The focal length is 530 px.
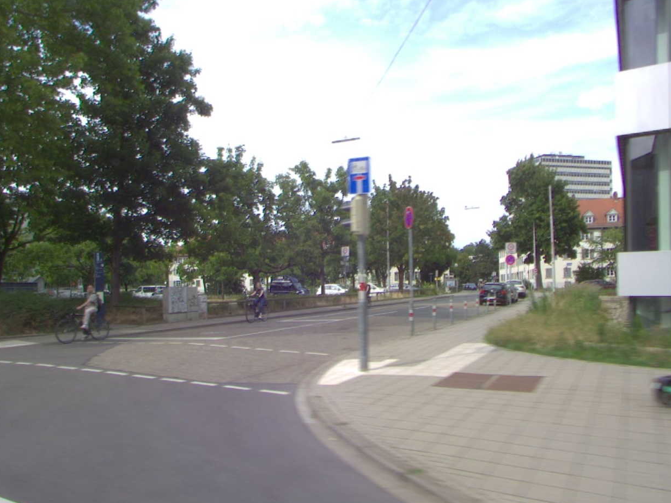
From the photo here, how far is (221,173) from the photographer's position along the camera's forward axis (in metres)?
25.1

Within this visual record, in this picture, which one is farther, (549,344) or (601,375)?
(549,344)

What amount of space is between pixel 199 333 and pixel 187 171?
25.3 feet

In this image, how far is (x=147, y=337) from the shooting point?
1644cm

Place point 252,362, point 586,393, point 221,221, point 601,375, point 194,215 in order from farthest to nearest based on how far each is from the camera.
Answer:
point 221,221, point 194,215, point 252,362, point 601,375, point 586,393

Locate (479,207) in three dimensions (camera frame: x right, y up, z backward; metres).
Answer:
(12.93, 3.80, -49.69)

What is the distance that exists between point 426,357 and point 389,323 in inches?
397

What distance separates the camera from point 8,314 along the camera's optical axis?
55.6ft

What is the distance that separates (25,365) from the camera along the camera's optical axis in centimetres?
1018

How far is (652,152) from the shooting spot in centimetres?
1770

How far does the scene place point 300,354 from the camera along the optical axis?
39.6 ft

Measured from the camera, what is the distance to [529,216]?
7652 cm

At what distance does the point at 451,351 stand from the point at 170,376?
581cm

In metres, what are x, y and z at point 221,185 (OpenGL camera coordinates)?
(-5.23, 2.90, -24.34)

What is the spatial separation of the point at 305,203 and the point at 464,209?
627 inches

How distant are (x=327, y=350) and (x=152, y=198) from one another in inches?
586

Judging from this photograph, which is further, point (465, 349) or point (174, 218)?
point (174, 218)

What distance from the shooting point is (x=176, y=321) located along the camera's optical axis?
2277 centimetres

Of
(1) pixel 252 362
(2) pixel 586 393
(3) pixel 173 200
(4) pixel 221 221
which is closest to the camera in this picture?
(2) pixel 586 393

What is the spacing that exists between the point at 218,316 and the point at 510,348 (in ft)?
56.1

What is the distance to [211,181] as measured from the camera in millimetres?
25015

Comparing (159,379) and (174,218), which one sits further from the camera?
(174,218)

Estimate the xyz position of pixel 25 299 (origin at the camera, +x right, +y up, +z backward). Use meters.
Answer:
(-11.06, -1.63, -18.40)
